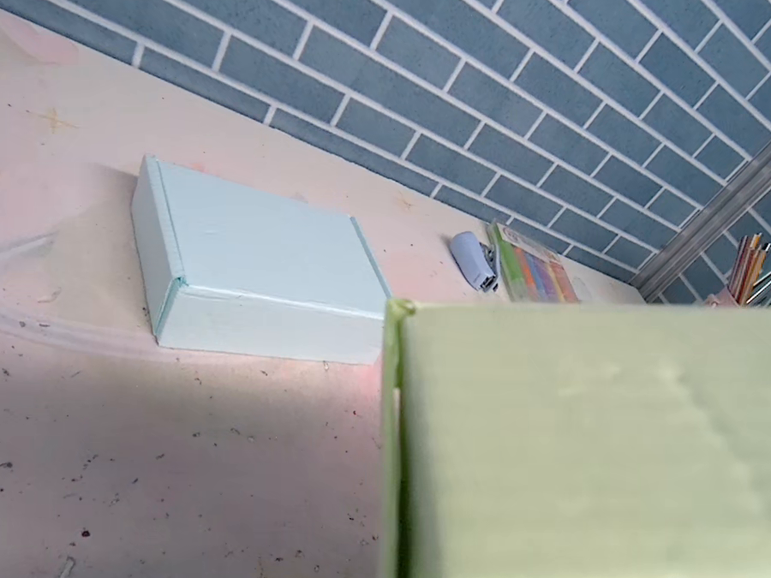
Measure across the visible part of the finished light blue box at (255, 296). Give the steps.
Actual size ≈ 10.7 cm
Edges: (251, 353), (265, 192)
Size in the image = √((265 - 251)² + (353 - 192)²) = 162 px
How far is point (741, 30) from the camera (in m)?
0.666
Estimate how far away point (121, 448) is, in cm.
27.1
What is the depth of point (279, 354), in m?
0.365
